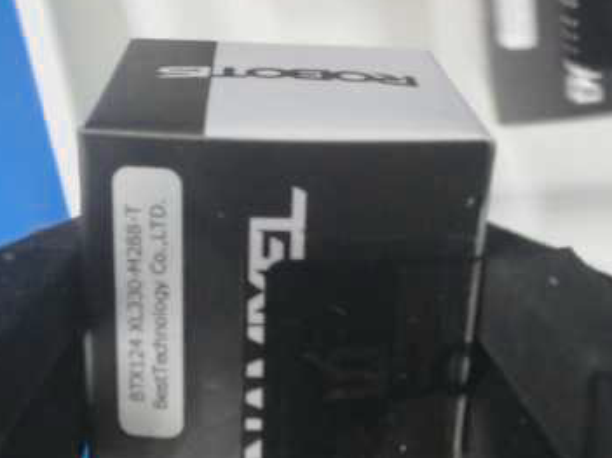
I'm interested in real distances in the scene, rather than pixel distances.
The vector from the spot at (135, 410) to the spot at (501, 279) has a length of 0.04 m.
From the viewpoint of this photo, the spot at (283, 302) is 0.13 m away.
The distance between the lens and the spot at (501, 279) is 0.13 m.
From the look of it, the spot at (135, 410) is 0.13 m from the camera.
